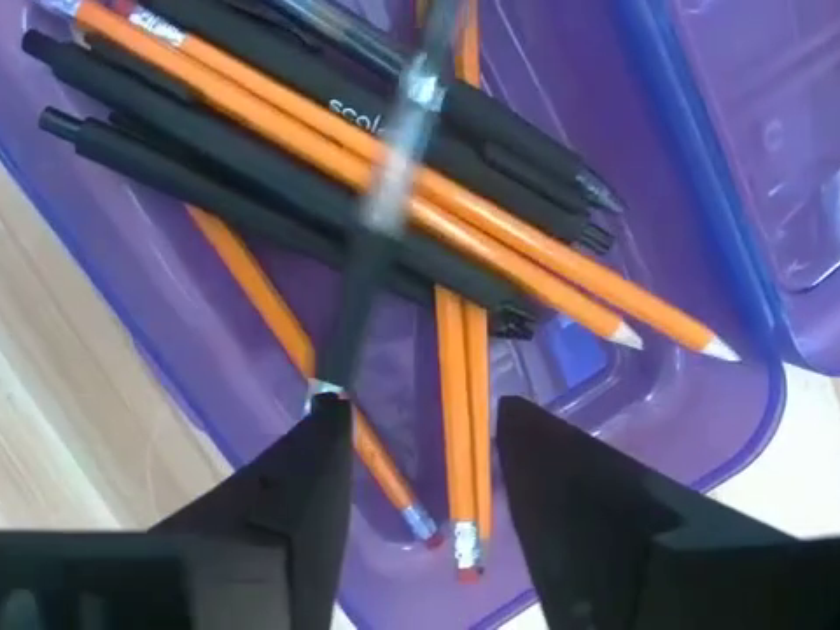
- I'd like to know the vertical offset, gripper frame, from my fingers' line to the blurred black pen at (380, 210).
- 3.1 cm up
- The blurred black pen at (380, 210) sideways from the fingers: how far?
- 0.8 cm left
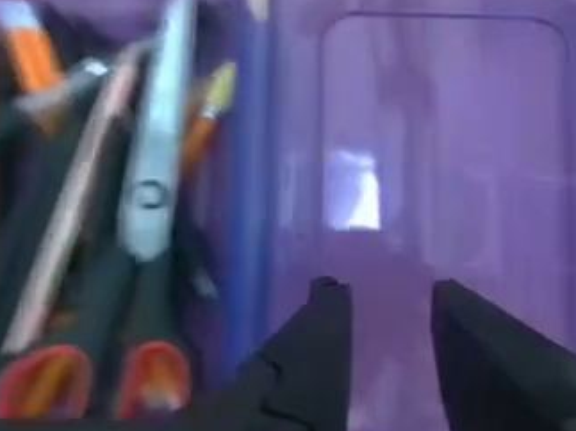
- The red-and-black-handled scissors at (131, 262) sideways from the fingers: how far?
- 8.8 cm left
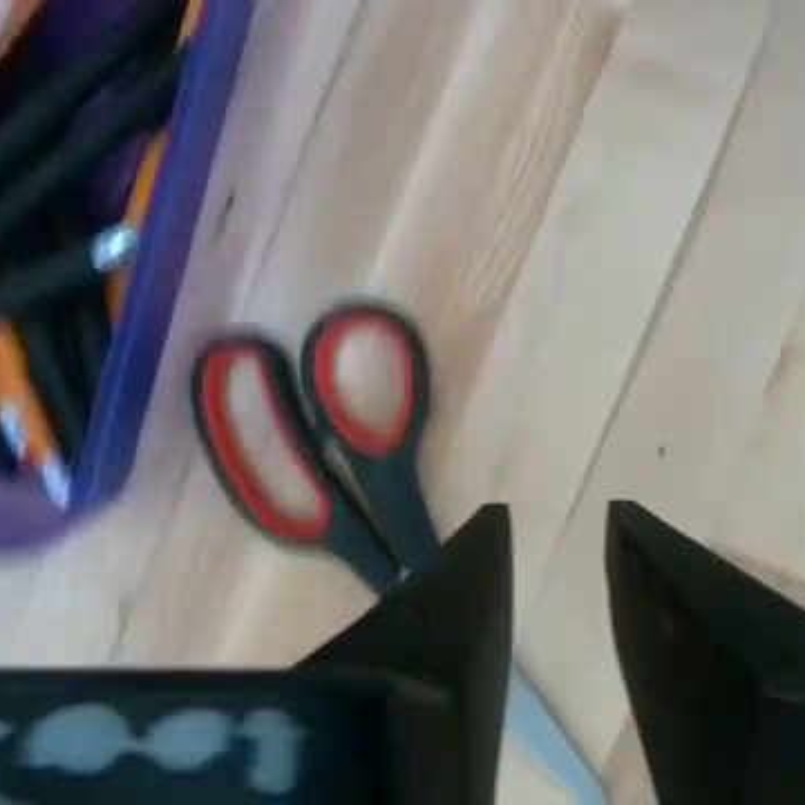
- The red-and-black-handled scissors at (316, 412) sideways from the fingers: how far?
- 6.9 cm left
